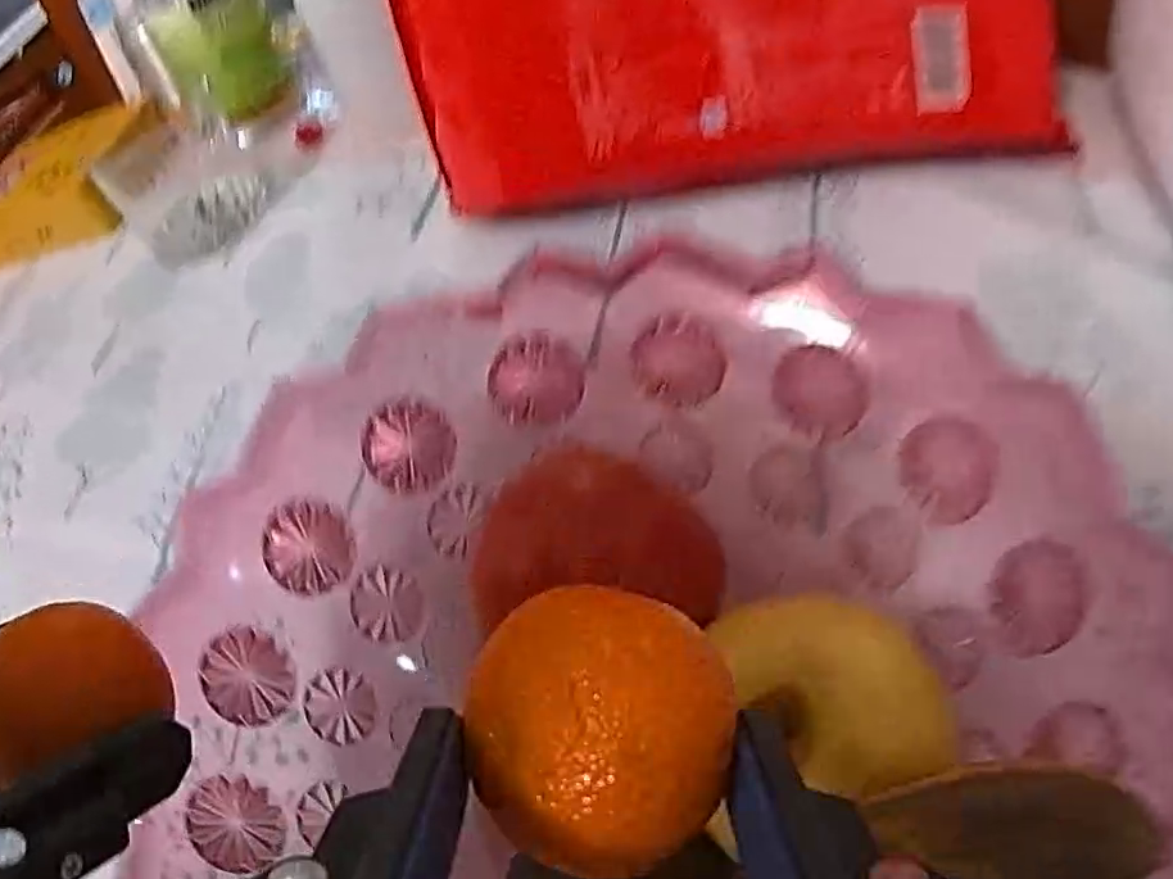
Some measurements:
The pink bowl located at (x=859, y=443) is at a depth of 8.5 in.
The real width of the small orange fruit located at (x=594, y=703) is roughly 1.5 in.
